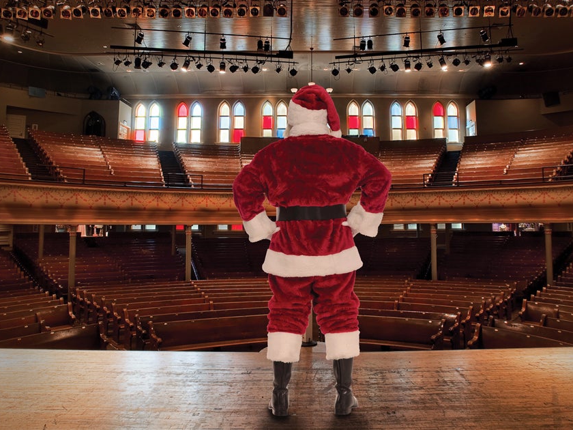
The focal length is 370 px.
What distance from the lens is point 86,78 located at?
17466 millimetres

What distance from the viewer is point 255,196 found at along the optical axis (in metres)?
2.01

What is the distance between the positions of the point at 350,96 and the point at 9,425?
58.2 ft

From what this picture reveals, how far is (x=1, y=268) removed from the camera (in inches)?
446

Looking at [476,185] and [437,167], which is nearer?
[476,185]

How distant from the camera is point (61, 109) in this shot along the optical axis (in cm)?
1680

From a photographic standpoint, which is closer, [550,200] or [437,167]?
[550,200]

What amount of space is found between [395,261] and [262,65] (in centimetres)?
994

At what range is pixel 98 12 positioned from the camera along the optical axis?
925 centimetres

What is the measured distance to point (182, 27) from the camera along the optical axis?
501 inches

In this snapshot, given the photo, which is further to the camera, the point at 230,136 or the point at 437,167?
the point at 230,136

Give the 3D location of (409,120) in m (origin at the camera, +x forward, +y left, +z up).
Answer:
(17.54, -6.08, 4.64)

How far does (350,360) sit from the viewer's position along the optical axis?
5.99 ft

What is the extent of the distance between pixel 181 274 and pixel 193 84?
930cm

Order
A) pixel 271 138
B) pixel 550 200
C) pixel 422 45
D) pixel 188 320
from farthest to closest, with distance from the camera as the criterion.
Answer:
1. pixel 271 138
2. pixel 422 45
3. pixel 550 200
4. pixel 188 320

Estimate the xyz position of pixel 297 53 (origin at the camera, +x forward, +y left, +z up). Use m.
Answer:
(14.42, -0.49, 6.37)

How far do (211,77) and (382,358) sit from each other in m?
17.0

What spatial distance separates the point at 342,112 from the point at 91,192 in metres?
11.4

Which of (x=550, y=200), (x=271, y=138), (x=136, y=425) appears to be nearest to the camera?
(x=136, y=425)

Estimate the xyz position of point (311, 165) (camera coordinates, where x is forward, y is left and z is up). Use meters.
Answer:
(1.92, -0.14, 0.26)

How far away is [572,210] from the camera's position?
30.5 feet

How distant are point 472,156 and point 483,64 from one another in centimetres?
368

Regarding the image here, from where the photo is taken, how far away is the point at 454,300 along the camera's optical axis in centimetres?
800
